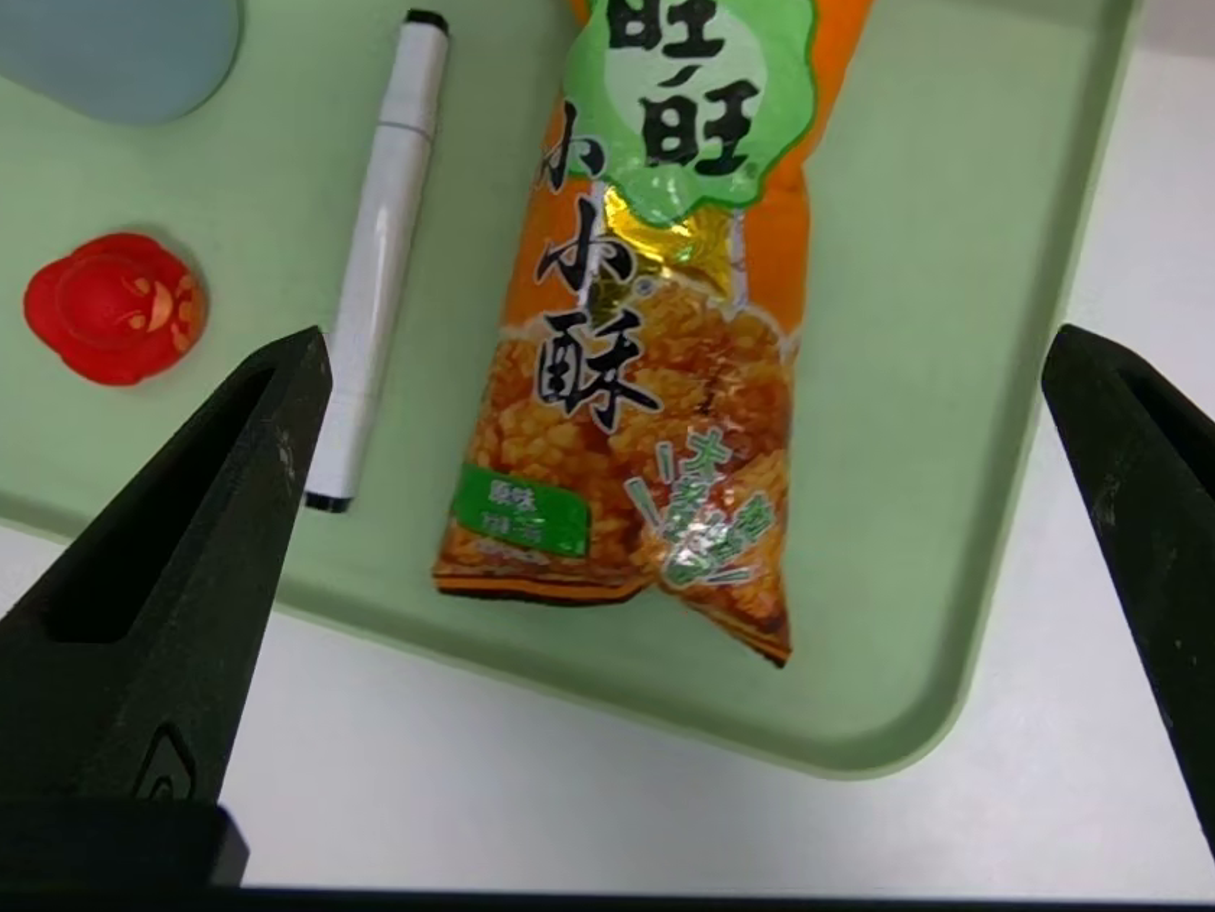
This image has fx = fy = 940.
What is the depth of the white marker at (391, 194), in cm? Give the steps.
Real size ≈ 15.2 cm
Edge pixels: (322, 509), (432, 13)
Size in pixels = √((432 − 322)² + (509 − 13)²) = 508 px
Distance = focal length × real size / size in pixels = 940 × 15.2 / 508 = 28.1 cm
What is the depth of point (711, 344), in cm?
23.1
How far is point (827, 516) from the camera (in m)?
0.272
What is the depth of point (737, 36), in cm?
23.0
